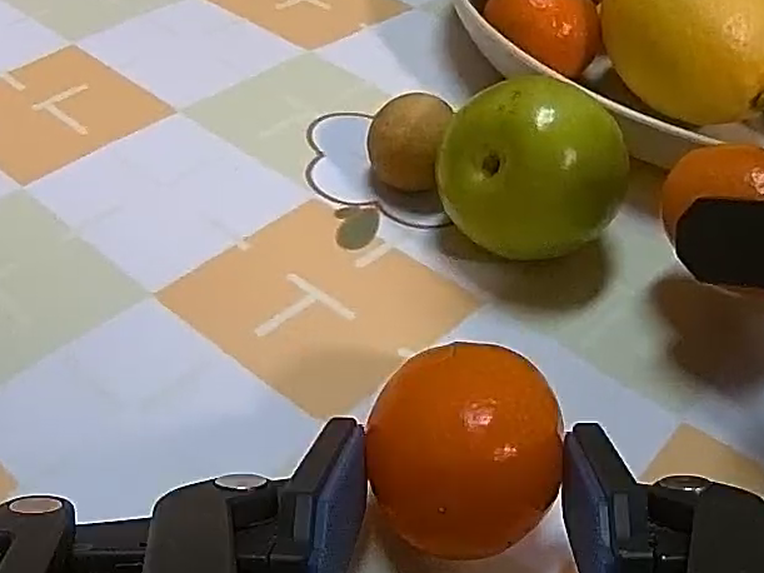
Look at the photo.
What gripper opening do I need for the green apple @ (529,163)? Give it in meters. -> ~0.045 m
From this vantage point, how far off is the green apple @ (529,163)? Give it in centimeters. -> ~20.9 cm
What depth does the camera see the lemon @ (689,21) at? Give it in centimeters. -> ~26.2 cm
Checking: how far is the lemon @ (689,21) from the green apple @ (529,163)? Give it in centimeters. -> ~8.7 cm
